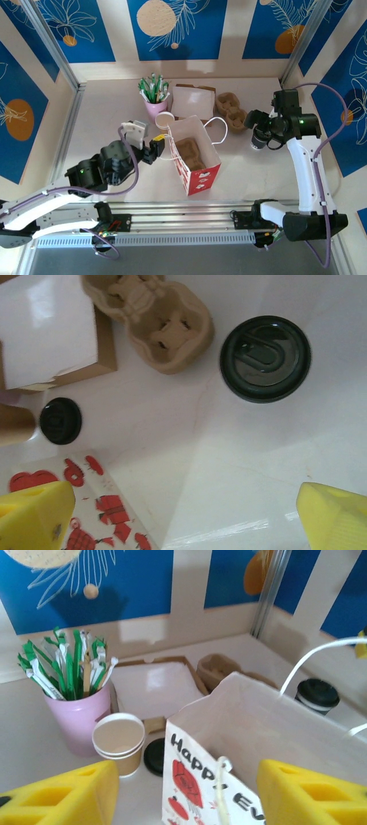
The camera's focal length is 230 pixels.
The empty pulp tray at [155, 321] sits on which side of the fingers, left or right?
left
distance left right from fingers to the coffee at [265, 358]? I need it in mm. Leave out the unit. Count right as positive.
76
Along the approach direction, how far is the empty pulp tray at [155, 321] past the fingertips? I need it in mm. Leave out the unit.
277
How far ahead of the fingertips is the coffee at [265, 358], measured along the gripper's pointing direction? I need it in mm. Leave out the unit.
146
